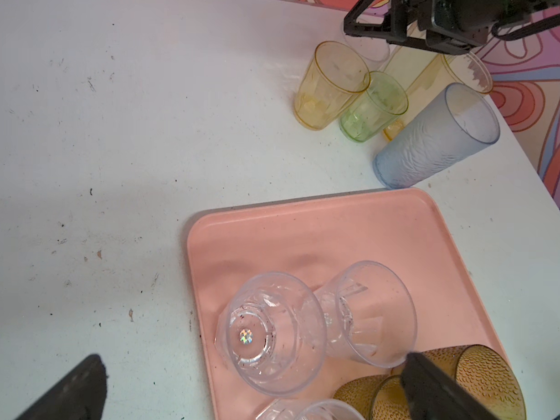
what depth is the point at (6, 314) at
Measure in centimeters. 24.0 cm
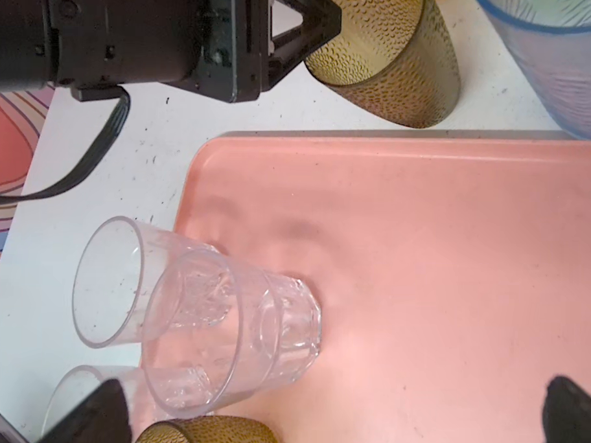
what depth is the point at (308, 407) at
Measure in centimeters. 31.6 cm
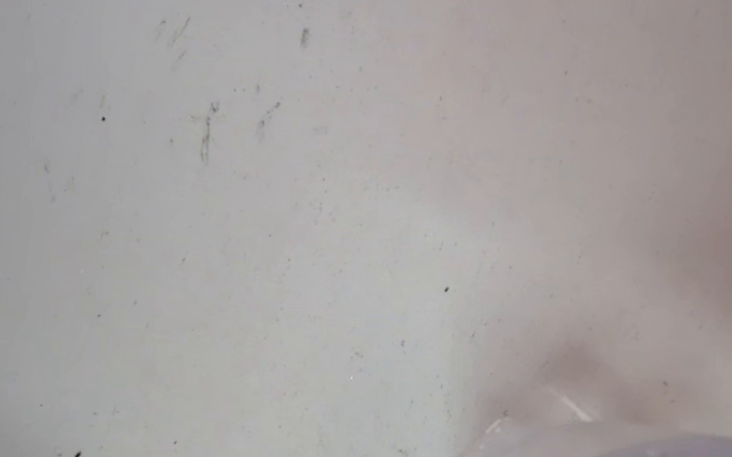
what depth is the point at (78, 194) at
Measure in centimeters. 28.2 cm
